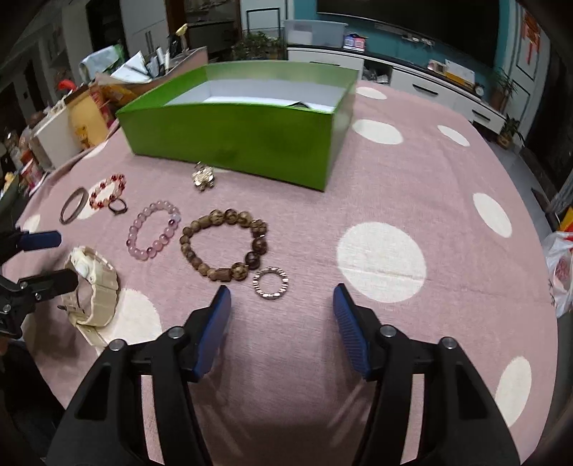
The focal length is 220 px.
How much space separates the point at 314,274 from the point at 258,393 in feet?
0.278

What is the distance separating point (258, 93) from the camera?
0.323 metres

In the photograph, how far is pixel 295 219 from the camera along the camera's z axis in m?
0.173

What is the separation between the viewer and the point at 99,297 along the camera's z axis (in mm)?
109

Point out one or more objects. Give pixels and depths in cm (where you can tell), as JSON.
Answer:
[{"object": "white watch", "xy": [104, 286], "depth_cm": 11.5}, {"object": "brown bead bracelet", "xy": [216, 217]}, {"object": "pink bead bracelet", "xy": [159, 207]}, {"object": "green box", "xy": [233, 140], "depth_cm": 17.7}, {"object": "small silver ring", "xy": [270, 283]}]

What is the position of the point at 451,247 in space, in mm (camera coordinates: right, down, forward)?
(147, 13, 151)

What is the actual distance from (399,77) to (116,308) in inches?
76.97

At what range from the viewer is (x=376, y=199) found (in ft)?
0.605

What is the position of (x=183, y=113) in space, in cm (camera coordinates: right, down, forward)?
(-9.2, -11.0, 16.7)

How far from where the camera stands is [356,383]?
100mm

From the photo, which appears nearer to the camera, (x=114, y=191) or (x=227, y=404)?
(x=227, y=404)

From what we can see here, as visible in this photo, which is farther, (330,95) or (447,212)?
(330,95)

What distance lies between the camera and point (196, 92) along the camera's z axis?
1.038ft

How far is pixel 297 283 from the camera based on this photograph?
0.462 feet

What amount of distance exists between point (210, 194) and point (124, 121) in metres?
0.171

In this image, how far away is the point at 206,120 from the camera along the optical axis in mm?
167

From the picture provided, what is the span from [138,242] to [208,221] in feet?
0.228

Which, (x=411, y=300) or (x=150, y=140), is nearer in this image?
(x=411, y=300)
